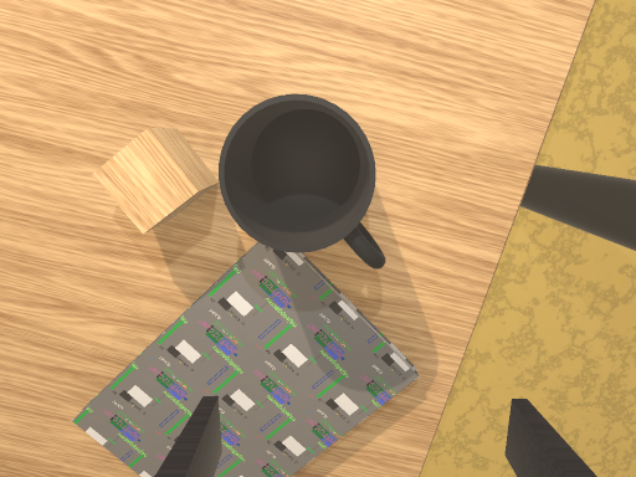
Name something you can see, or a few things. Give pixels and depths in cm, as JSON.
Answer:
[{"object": "book", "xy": [260, 369], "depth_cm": 31.6}, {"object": "mug", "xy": [299, 177], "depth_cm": 28.9}, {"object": "cube", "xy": [155, 177], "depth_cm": 24.9}]

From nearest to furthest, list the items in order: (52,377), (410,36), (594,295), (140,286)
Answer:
(410,36) → (140,286) → (52,377) → (594,295)

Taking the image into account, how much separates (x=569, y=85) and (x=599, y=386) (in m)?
0.778

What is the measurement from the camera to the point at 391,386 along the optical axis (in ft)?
1.036

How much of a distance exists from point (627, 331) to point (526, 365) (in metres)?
0.264

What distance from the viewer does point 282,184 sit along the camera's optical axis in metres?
0.291

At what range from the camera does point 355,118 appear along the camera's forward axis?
28.2 cm

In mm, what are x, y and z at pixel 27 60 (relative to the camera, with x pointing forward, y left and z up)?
(279, 198, 122)

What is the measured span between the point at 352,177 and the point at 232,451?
9.56 inches

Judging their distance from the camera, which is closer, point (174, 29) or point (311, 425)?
point (174, 29)

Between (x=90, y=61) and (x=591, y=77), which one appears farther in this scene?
(x=591, y=77)

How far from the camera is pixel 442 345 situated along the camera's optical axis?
32.2 centimetres

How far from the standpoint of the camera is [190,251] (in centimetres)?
31.0

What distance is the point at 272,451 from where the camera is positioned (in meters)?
0.334

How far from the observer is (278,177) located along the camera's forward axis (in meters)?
0.289

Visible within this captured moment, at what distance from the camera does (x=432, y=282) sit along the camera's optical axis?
0.310 m

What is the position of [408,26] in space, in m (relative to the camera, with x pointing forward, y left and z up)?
(0.266, -0.059, 0.138)

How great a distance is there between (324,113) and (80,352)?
27.4cm
